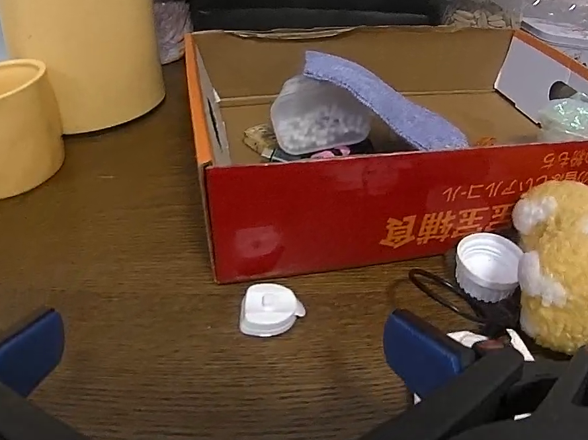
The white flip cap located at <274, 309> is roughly 31 millimetres across.
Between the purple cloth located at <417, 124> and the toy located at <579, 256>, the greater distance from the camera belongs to the purple cloth.
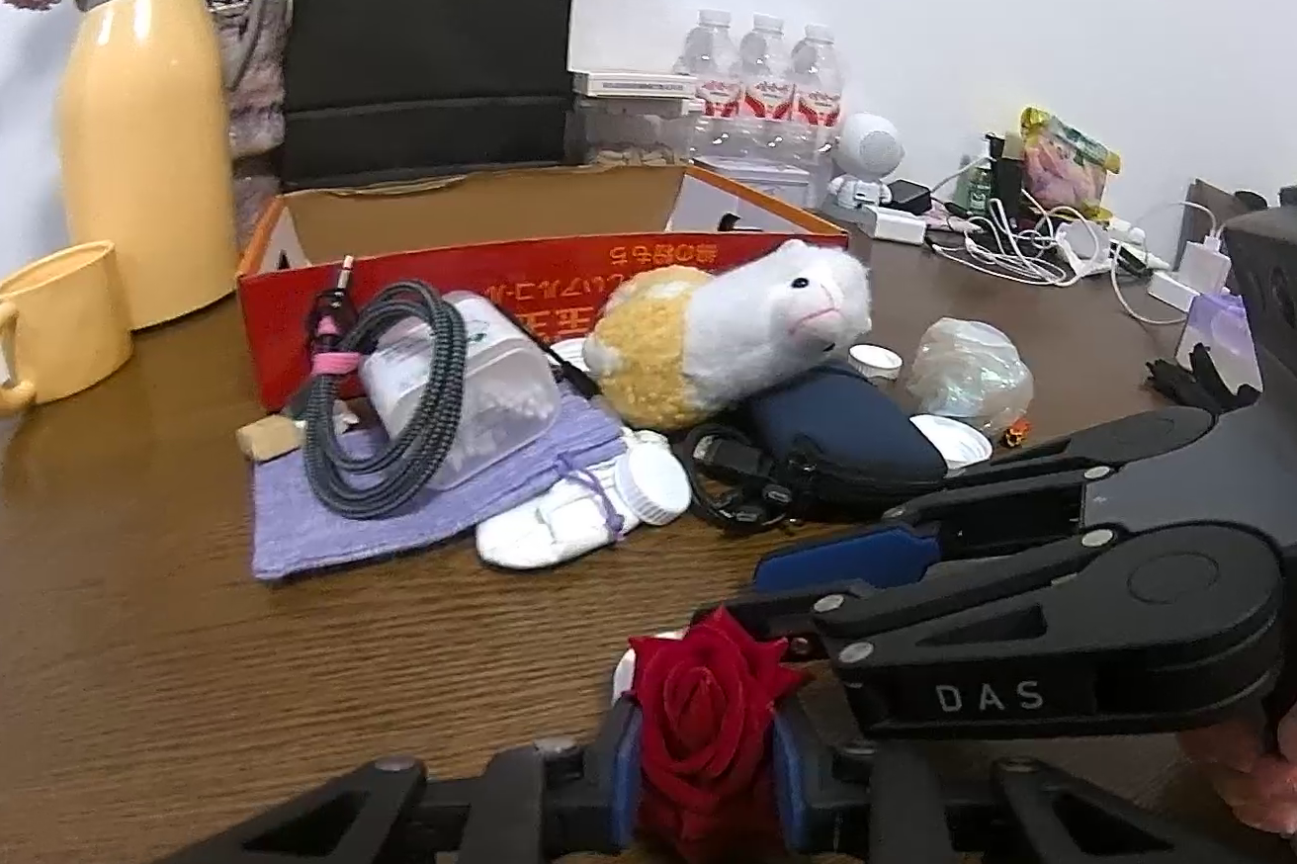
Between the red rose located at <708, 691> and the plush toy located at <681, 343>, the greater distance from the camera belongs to the plush toy.
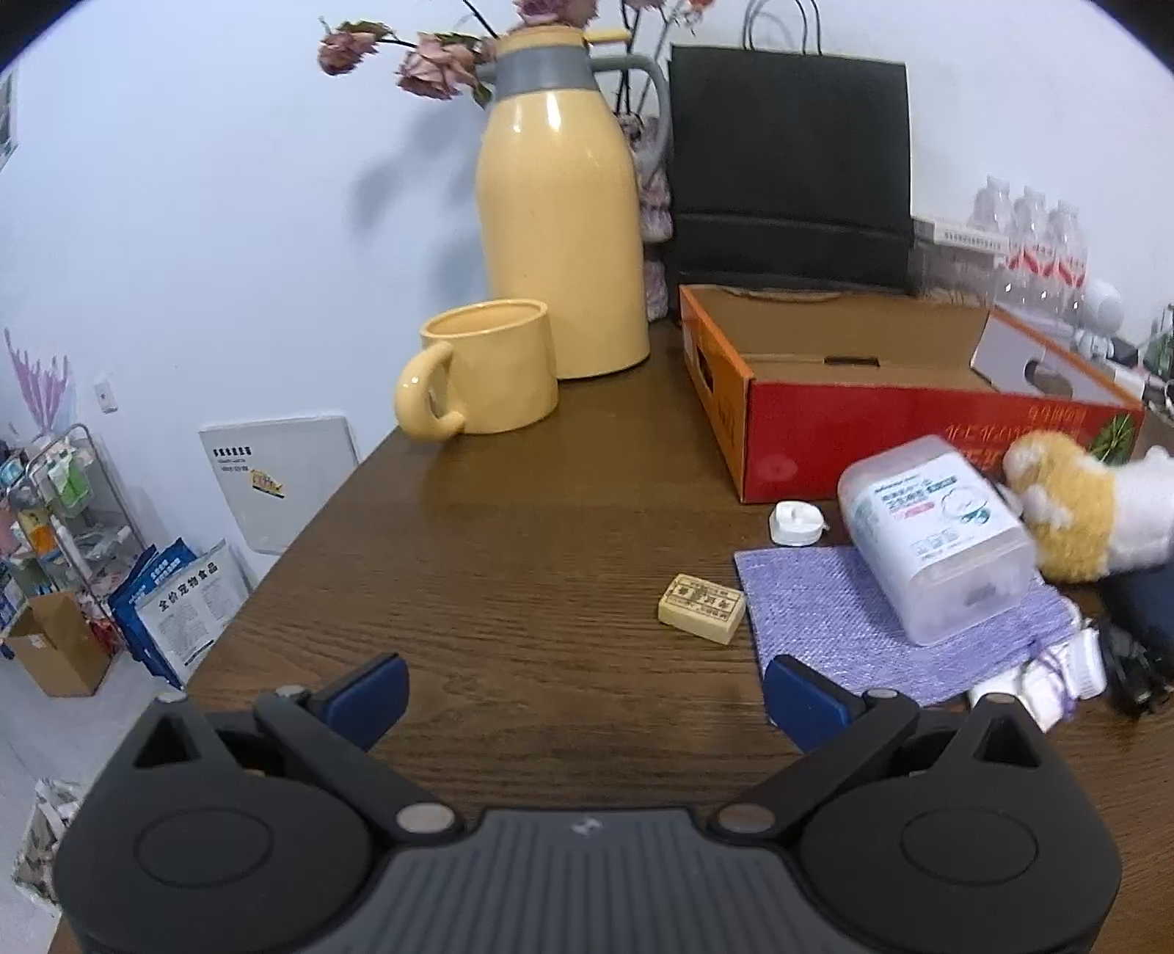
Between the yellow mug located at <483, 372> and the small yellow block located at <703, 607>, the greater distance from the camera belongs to the yellow mug.
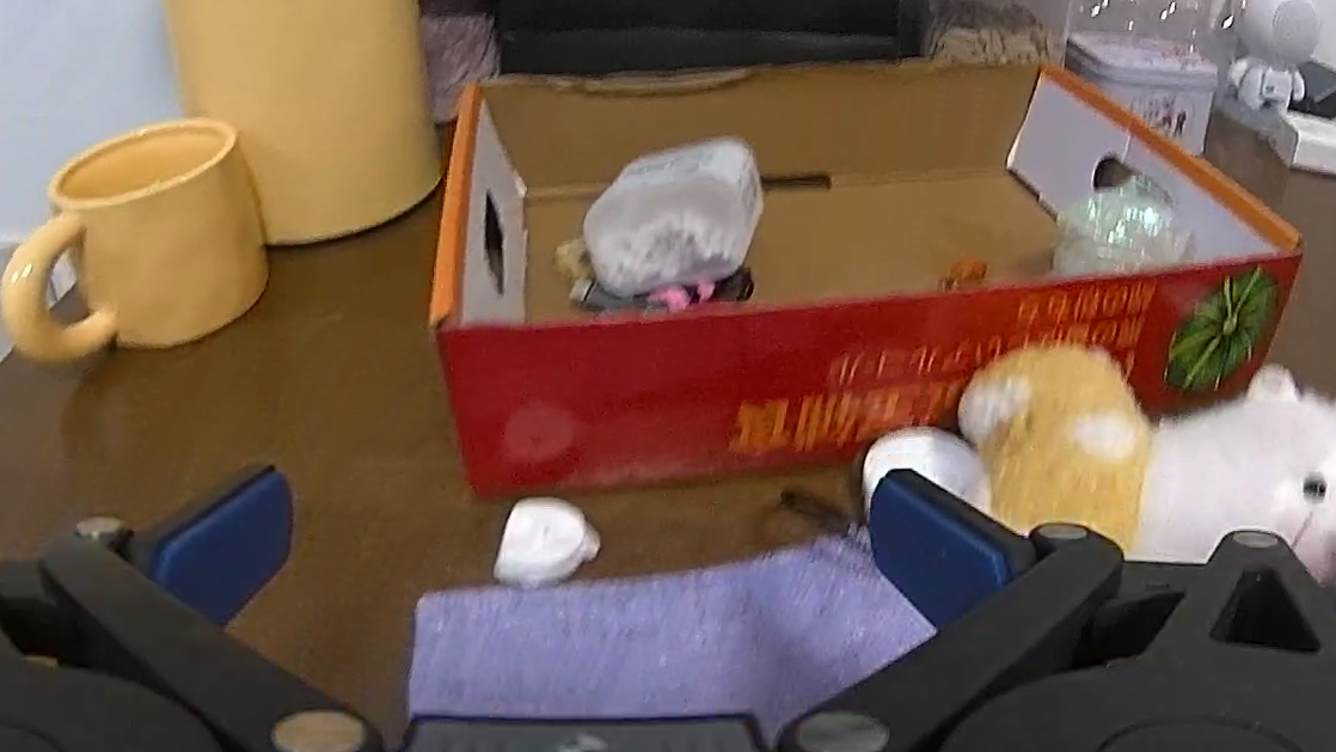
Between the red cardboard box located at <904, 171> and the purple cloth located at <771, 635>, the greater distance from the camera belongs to the red cardboard box.
